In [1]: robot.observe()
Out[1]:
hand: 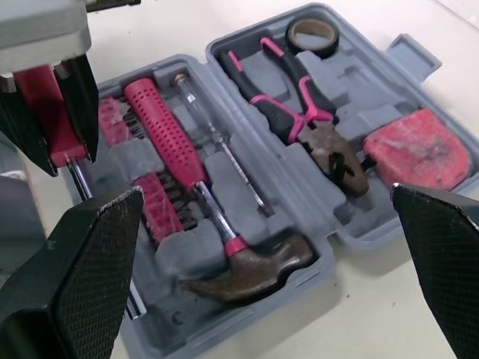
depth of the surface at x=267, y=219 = 21.9 centimeters
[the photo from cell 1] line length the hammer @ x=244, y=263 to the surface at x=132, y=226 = 11.9 centimeters
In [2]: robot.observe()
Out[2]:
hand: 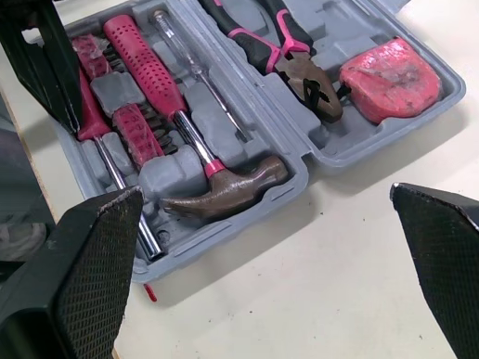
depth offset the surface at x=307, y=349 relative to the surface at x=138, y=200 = 8.9 centimeters
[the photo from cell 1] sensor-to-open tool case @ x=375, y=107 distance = 26.1 centimeters
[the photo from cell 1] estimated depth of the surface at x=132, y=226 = 9.4 centimeters
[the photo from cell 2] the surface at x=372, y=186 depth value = 22.1 centimeters
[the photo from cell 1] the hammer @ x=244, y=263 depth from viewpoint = 20.4 centimeters
